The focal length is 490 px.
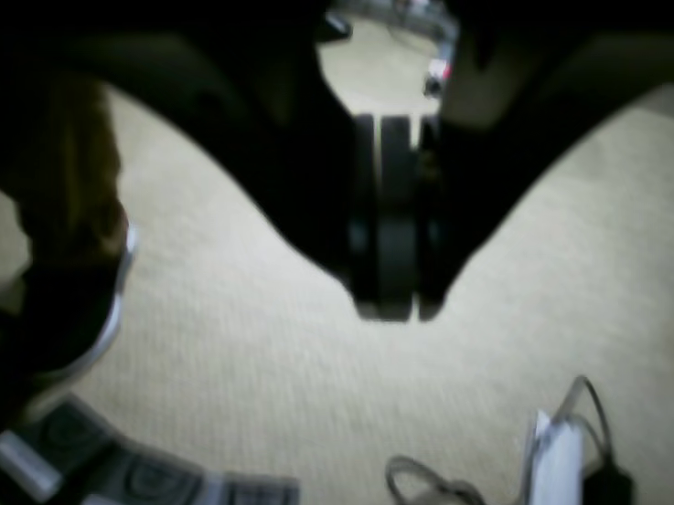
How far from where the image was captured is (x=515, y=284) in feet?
2.993

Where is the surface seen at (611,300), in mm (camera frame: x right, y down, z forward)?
(530, 94, 908)

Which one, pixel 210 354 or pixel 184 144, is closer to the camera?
pixel 210 354

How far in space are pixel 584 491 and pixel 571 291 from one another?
376mm

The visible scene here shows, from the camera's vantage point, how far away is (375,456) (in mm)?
686

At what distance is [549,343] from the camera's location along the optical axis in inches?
32.69

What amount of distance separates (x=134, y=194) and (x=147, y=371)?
375 mm

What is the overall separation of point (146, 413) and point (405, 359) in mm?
377

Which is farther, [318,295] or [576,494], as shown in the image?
[318,295]

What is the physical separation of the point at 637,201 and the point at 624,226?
11.3 centimetres

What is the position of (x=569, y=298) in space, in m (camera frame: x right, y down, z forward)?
(0.444, 0.088, 0.902)

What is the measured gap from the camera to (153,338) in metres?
0.775

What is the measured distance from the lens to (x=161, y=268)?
0.861 metres

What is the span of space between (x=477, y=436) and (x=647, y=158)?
957mm

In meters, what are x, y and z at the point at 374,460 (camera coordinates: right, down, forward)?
(0.053, 0.286, 0.681)

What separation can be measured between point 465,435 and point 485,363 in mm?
129

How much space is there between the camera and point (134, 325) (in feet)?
2.581

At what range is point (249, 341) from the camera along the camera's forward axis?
786 millimetres

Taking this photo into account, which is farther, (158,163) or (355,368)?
(158,163)

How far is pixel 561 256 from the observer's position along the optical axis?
3.186 feet

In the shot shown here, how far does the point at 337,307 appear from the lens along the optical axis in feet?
2.775
